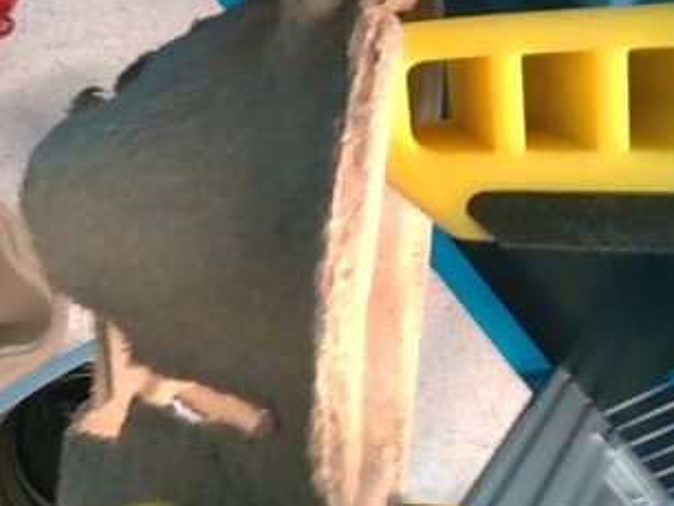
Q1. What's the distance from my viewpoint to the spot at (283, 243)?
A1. Approximately 78 millimetres.

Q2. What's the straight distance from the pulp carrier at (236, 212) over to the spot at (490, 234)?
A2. That's roughly 32 millimetres.

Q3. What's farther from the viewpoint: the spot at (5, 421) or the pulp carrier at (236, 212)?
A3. Looks like the spot at (5, 421).

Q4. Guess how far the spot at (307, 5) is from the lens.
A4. 79 millimetres or so.

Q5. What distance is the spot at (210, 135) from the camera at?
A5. The depth is 83 millimetres.

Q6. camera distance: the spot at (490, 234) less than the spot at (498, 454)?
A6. Yes.

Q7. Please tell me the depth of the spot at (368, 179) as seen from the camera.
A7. 75 millimetres from the camera.

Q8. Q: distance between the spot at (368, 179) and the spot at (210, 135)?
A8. approx 18 millimetres

